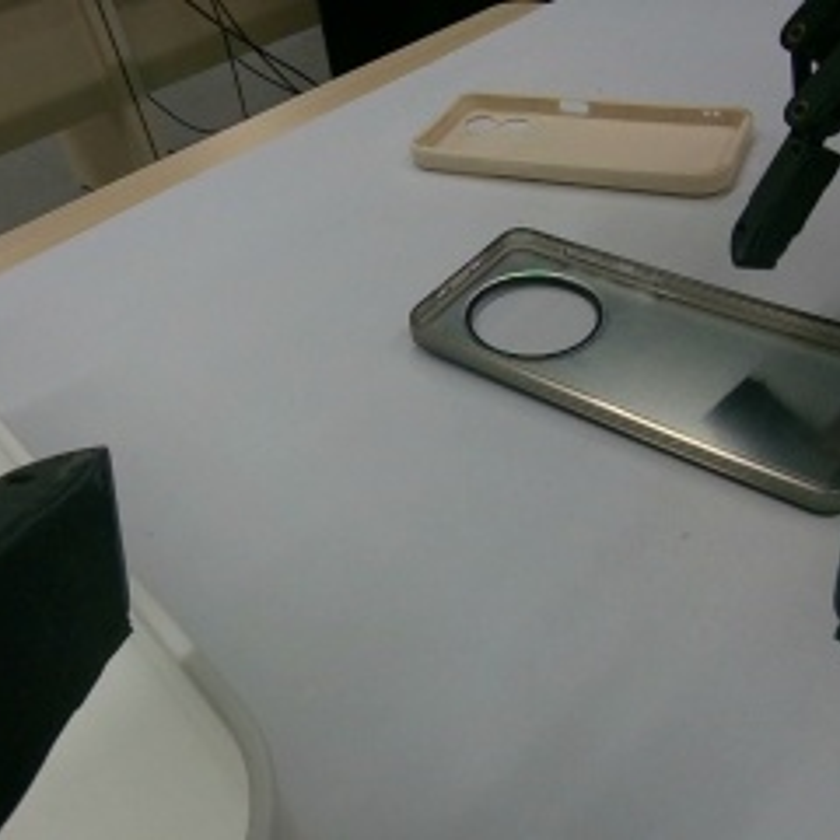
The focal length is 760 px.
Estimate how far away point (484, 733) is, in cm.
18.7
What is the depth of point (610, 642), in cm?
20.1
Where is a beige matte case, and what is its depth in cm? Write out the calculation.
Position in the image: (645, 148)
Opposite edges: (422, 134), (743, 153)
Apparent span = √((743 - 422)² + (153 - 134)²) = 322 px
Physical span ≈ 17.1 cm
Depth = focal length × physical span / apparent span = 760 × 17.1 / 322 = 40.4 cm
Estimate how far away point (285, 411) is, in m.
0.286
